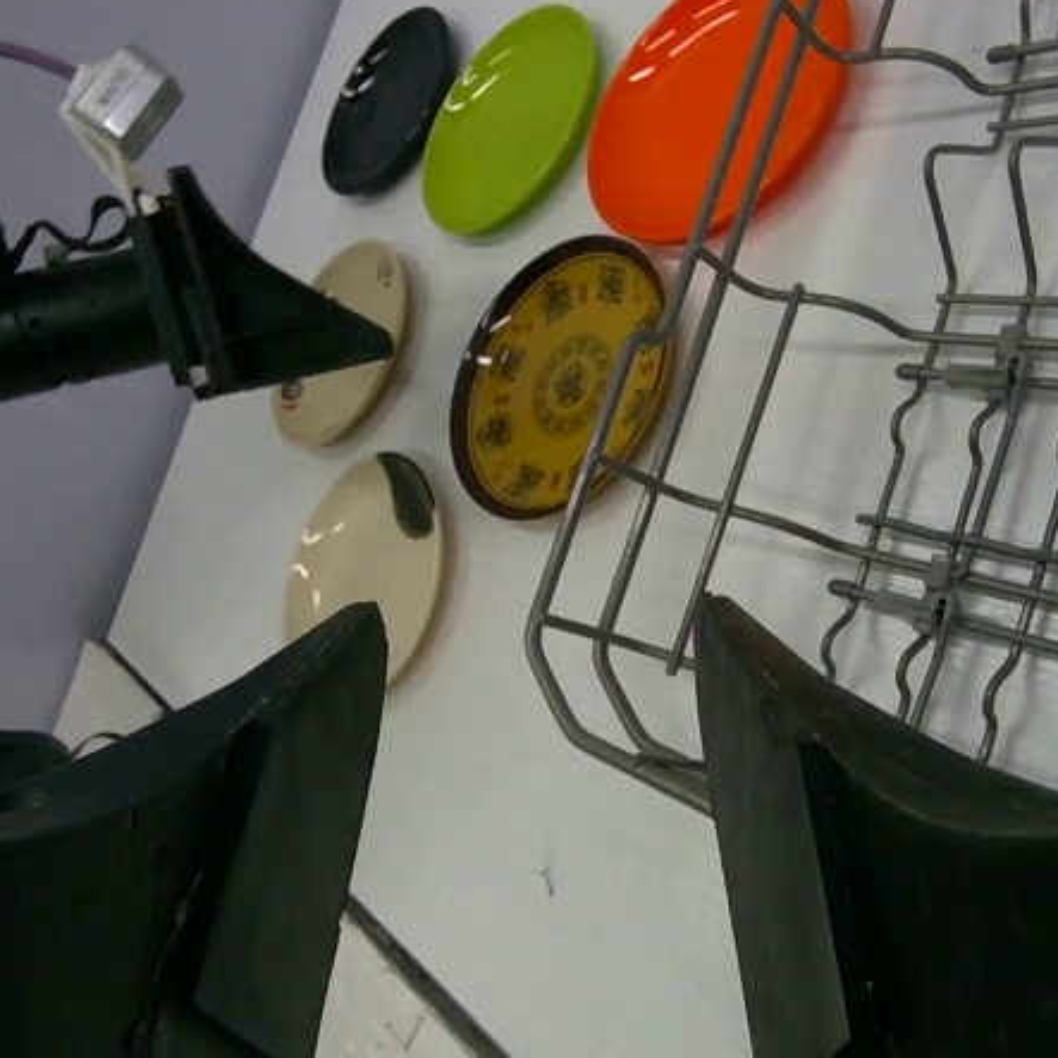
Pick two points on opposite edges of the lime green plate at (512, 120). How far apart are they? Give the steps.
True size: about 14.9 cm
Edges: (437, 224), (586, 20)
Apparent size = sqrt((586 - 437)^2 + (224 - 20)^2) = 253 px
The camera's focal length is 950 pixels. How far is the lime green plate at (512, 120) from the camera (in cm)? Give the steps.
Depth = focal length * true size / apparent size = 950 * 14.9 / 253 = 55.9 cm
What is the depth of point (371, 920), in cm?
48.8
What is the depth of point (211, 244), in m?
0.413
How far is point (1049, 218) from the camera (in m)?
0.330
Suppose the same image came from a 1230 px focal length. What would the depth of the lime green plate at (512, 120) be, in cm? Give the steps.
Depth = focal length * true size / apparent size = 1230 * 14.9 / 253 = 72.4 cm
